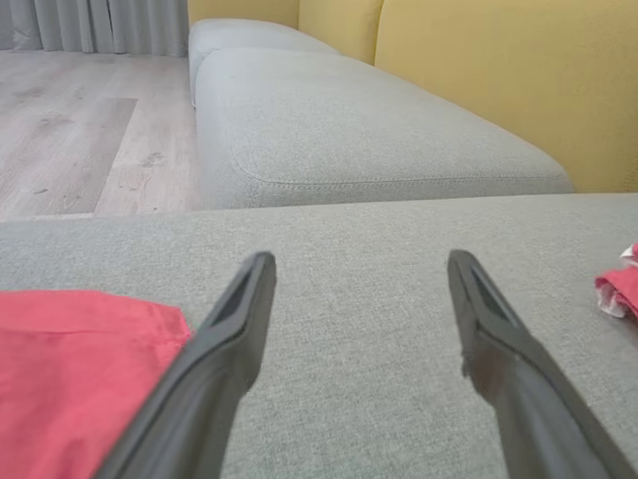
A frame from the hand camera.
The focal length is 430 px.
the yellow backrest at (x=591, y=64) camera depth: 66.1 centimetres
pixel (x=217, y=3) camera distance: 239.6 centimetres
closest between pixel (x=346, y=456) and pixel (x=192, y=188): pixel (x=346, y=456)
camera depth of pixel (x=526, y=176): 62.6 centimetres
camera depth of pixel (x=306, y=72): 101.3 centimetres
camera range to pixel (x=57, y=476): 13.4 centimetres
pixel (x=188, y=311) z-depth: 23.9 centimetres
